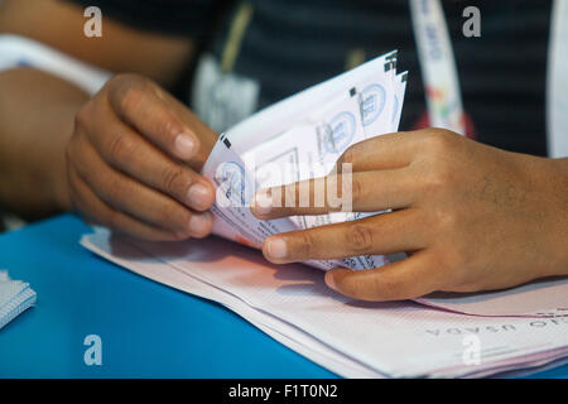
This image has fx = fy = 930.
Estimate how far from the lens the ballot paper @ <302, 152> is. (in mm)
487 mm

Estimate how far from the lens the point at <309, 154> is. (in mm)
486 mm

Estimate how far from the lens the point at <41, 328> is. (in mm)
454 mm

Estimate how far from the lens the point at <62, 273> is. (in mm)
510 mm

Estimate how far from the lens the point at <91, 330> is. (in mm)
454 mm

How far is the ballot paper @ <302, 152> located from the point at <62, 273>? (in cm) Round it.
15 cm

